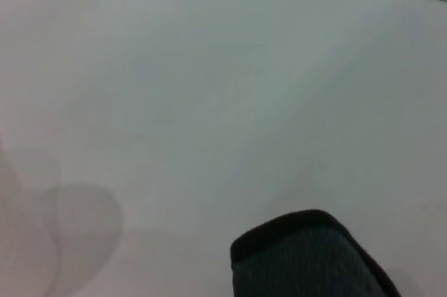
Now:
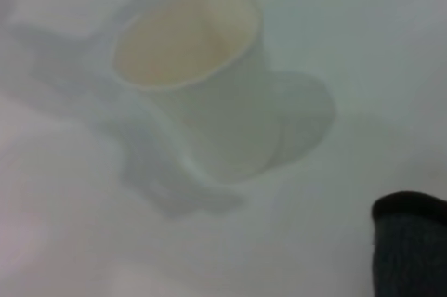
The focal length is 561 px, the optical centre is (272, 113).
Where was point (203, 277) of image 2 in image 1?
out of view
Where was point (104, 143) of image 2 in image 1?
out of view
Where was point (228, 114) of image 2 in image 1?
out of view
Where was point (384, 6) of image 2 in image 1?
[185, 99]
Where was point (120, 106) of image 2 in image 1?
out of view
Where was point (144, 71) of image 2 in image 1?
out of view
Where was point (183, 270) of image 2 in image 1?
out of view
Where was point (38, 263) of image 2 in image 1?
out of view
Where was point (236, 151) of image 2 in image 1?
out of view
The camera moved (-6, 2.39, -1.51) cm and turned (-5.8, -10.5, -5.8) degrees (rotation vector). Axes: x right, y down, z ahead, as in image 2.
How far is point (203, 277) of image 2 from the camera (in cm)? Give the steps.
Same point in image 1: out of view, so can't triangulate
Estimated depth ~ 26.9 cm
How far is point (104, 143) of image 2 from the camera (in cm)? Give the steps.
Same point in image 1: out of view, so can't triangulate
Estimated depth ~ 34.8 cm
